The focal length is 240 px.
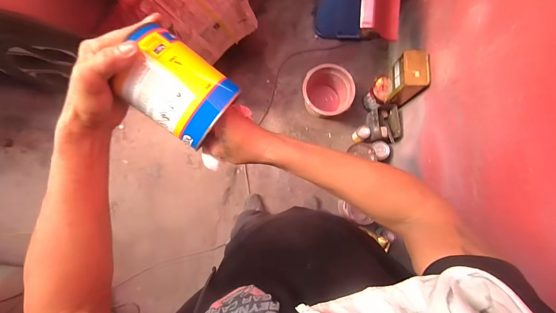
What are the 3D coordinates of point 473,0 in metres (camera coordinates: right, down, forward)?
(0.673, -0.535, 0.837)

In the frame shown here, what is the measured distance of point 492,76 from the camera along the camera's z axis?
0.762m

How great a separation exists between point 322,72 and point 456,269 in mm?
1344

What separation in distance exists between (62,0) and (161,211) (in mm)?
1107

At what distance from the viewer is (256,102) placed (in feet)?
4.967

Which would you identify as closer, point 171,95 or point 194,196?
point 171,95

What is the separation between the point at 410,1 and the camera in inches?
49.61

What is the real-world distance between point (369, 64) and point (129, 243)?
1736 millimetres

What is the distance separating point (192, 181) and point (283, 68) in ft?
2.884

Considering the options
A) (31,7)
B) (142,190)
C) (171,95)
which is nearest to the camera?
(171,95)

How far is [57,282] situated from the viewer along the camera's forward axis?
0.902 ft

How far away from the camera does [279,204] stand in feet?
4.788

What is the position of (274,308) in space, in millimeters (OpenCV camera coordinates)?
(-3, 144, 231)

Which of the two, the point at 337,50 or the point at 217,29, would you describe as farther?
the point at 337,50

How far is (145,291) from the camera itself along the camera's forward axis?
1.350 m

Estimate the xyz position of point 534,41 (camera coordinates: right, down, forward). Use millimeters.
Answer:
(664, -297, 630)

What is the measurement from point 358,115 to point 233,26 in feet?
2.921

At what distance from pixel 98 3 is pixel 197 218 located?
1.148 meters

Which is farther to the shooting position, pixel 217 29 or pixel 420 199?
pixel 217 29

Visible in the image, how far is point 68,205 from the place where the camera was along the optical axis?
28.7 cm

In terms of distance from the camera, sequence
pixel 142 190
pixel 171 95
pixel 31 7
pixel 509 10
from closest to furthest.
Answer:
pixel 171 95
pixel 509 10
pixel 31 7
pixel 142 190

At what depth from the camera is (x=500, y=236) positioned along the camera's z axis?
719 mm

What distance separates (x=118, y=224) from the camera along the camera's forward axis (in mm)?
1428
